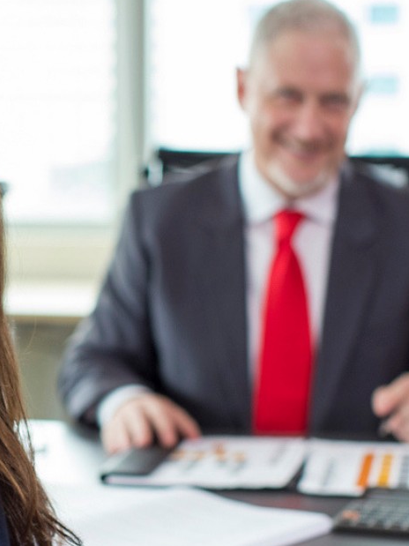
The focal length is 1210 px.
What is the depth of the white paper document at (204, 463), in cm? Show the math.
Endpoints: (104, 463), (301, 463)
Actual span ~ 27.9 cm
Span in the image = 301 - 104 = 197 px
Distance = focal length * actual span / span in the image = 1210 * 27.9 / 197 = 171.4 cm
